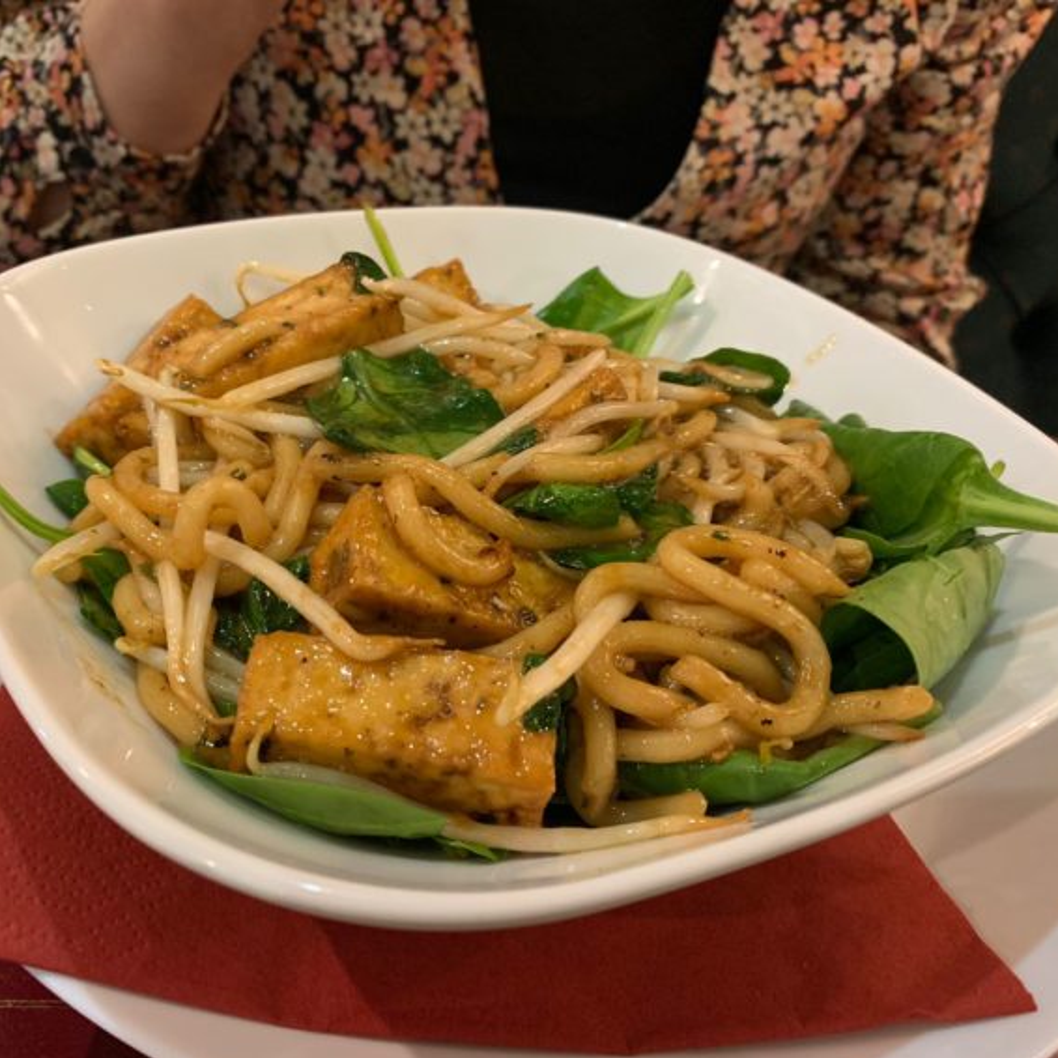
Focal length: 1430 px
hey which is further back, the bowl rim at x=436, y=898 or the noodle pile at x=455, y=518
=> The noodle pile
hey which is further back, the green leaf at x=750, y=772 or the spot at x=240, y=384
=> The spot at x=240, y=384
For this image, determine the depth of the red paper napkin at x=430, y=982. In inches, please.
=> 11.2in
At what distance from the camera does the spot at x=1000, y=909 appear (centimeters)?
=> 30.9cm
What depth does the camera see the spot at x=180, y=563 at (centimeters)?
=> 32.0cm
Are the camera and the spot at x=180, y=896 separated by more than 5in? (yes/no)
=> Yes
